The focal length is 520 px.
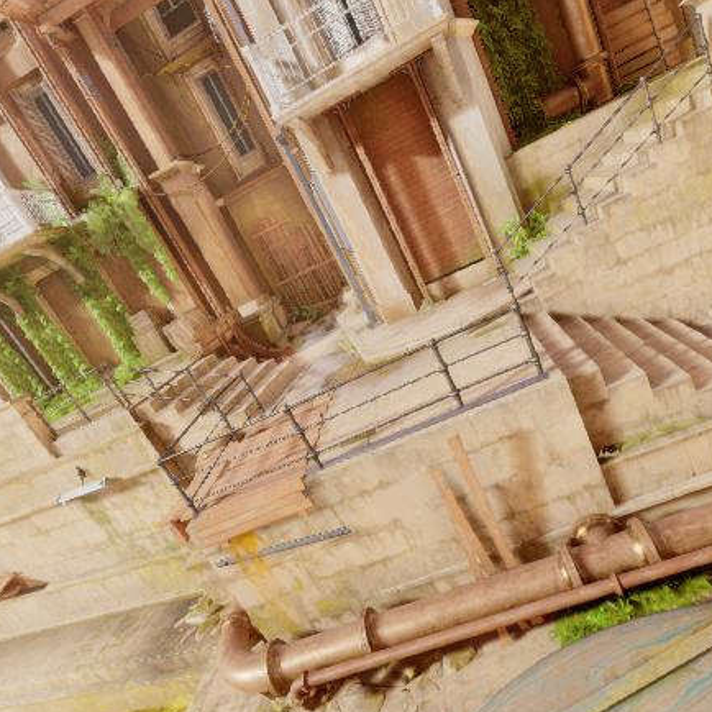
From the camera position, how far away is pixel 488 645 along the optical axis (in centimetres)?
708

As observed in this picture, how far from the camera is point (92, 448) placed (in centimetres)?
1154

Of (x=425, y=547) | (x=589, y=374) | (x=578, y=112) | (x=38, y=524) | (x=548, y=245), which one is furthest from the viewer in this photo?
(x=38, y=524)

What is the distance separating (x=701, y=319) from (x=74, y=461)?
12761 mm

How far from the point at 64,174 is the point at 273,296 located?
261 inches

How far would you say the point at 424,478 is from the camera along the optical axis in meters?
6.59

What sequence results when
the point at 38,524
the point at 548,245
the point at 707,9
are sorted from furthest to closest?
the point at 38,524
the point at 548,245
the point at 707,9

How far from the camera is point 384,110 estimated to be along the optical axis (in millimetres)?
10699

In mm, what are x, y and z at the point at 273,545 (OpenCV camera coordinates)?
(-1119, 2639, 7170)

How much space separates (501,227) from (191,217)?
903cm

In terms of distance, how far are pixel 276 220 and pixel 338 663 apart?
13.2m

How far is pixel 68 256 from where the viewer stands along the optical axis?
1583 cm

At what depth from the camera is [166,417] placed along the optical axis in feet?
36.3

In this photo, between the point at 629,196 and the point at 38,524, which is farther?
the point at 38,524

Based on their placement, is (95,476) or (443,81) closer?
(443,81)

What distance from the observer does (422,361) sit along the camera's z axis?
8.93 m

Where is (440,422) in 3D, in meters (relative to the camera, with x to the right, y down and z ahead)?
(1.07, 0.85, 6.44)

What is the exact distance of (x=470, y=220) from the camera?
36.3ft

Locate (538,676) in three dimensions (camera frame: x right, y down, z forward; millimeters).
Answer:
(2018, 3531, 5413)

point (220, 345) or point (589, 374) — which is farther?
point (220, 345)

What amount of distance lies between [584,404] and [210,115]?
14.7 meters

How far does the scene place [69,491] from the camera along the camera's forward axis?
11908 millimetres

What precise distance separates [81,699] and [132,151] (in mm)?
13884
